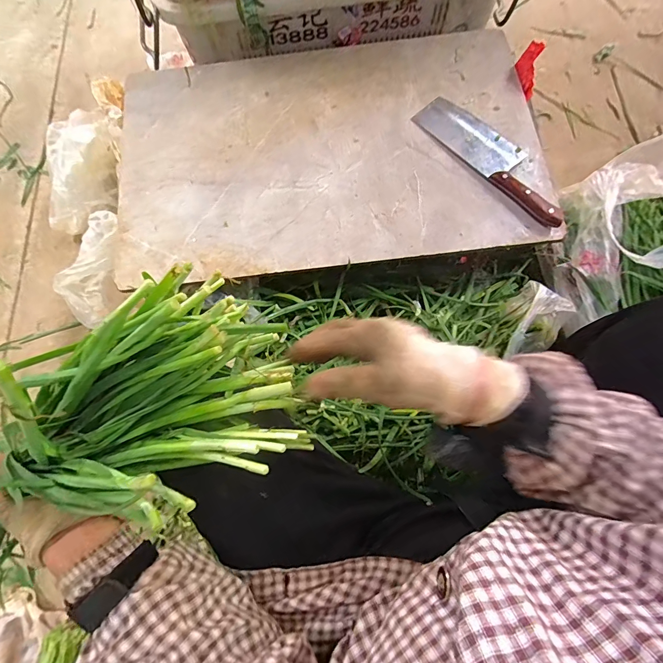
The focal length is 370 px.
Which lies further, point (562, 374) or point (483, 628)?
point (562, 374)

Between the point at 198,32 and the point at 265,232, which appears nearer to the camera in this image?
the point at 265,232

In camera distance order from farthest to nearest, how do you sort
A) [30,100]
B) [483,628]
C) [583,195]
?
[30,100], [583,195], [483,628]

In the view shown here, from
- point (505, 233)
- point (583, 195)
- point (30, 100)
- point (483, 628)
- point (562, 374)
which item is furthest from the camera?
point (30, 100)

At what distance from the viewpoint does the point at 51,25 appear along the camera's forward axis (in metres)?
1.164

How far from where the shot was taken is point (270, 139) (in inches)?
24.25

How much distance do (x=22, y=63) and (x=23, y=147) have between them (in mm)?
320

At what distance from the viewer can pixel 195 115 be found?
63.1 centimetres

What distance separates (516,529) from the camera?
0.260 meters

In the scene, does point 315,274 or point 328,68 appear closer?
point 315,274

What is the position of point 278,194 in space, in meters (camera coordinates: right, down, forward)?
(-0.084, -0.218, 0.583)

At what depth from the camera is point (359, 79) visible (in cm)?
65.7

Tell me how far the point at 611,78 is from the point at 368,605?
1.489m

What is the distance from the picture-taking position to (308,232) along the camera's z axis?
56.4 centimetres

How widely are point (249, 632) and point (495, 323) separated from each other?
0.523 metres

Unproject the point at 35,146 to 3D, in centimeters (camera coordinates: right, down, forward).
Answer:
(-83.3, -52.0, 102.9)

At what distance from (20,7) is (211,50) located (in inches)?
41.51

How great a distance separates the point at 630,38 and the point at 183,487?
5.628 ft

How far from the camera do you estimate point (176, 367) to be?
238mm

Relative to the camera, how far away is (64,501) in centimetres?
24.1

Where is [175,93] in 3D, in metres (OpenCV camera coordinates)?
(-0.276, -0.421, 0.648)

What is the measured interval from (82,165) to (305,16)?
0.559 m

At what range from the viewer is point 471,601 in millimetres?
203
